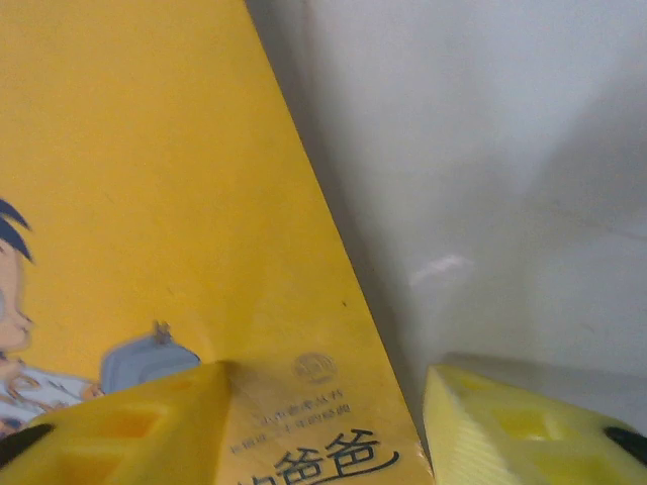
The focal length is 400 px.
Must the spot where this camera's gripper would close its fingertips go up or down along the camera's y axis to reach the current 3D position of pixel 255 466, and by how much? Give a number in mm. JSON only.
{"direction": "down", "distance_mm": 26}

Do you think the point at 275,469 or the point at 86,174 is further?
the point at 275,469

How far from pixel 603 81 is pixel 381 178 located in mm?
39

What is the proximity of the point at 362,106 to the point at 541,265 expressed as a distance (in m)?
0.05

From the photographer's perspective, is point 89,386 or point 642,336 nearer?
point 642,336

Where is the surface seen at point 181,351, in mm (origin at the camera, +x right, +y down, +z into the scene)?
(-33, 26, 94)

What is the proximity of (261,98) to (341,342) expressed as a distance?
0.06 meters

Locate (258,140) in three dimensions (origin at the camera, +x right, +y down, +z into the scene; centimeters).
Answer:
(-1.3, -2.0, 7.9)

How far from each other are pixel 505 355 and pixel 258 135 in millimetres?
74

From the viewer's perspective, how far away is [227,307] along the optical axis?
90 millimetres

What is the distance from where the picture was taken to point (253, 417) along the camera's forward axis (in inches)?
3.94

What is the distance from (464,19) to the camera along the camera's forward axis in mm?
63

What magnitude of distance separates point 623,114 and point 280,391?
0.09 m

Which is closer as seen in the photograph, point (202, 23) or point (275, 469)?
point (202, 23)

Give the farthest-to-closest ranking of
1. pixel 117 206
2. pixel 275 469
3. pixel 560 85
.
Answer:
pixel 275 469 > pixel 117 206 > pixel 560 85

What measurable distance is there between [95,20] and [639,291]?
0.11 m

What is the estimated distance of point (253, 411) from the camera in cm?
10.0

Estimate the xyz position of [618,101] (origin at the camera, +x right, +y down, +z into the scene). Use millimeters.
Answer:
(46, -22, 61)

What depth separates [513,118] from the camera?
0.07m

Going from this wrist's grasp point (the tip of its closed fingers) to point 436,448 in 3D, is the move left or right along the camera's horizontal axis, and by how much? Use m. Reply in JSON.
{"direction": "right", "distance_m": 0.023}

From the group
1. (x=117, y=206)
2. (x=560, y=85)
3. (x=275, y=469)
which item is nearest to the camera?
(x=560, y=85)

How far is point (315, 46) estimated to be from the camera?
7.4 centimetres

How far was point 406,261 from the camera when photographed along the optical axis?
0.294ft

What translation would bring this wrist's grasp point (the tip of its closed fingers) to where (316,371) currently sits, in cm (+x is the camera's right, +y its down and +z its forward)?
(-0.2, -0.3, 0.1)

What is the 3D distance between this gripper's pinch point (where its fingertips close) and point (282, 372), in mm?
11

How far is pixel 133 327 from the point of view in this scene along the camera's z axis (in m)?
0.09

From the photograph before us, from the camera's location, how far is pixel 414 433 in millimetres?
102
